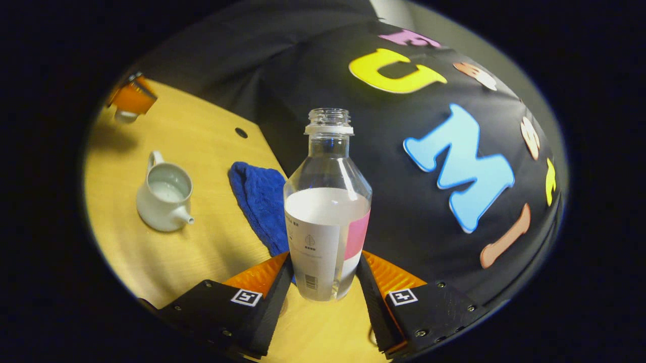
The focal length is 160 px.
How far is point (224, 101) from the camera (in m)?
0.552
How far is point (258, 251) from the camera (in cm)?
26.4
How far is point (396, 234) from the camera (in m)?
0.412
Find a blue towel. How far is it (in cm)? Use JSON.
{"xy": [256, 182], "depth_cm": 35.6}
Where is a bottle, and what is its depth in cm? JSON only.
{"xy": [326, 189], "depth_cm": 8.7}
